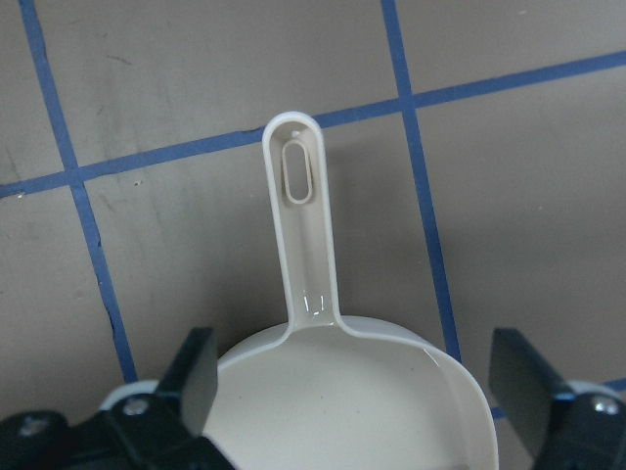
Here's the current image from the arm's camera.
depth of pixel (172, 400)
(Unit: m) approx. 0.105 m
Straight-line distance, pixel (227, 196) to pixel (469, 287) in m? approx. 0.188 m
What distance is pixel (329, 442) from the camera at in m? approx. 0.331 m
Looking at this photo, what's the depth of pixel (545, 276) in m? approx. 0.333 m
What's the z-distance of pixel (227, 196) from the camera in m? approx. 0.324 m
